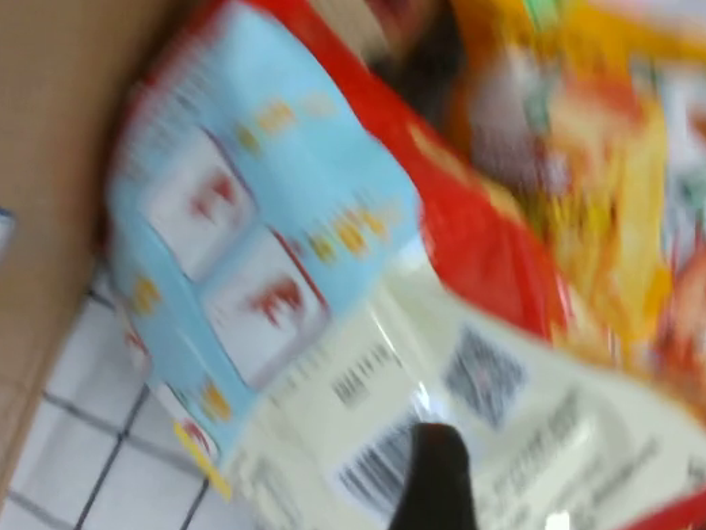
From the camera's point of view, is the spot at pixel 165,503 or the bag located at 310,285 farther away? Reply in plain English.
Answer:
That's the spot at pixel 165,503.
How far does the bag located at 310,285 sit from the spot at pixel 171,458? Report lengths in mm. Reply in plain English.
Answer:
About 164 mm, straight-line.
Determine the additional camera distance of the spot at pixel 147,507 over the spot at pixel 393,439. Report lengths in mm. Reply in plain English.
Answer:
It's 138 mm farther away.
What's the distance to the spot at pixel 419,449 from the camera position? Report lengths in mm. Reply in plain English.
Answer:
102 mm or so.
Estimate the camera's range to the spot at pixel 171,458. Report lengths in mm. Reply in plain English.
Answer:
Roughly 337 mm from the viewpoint.
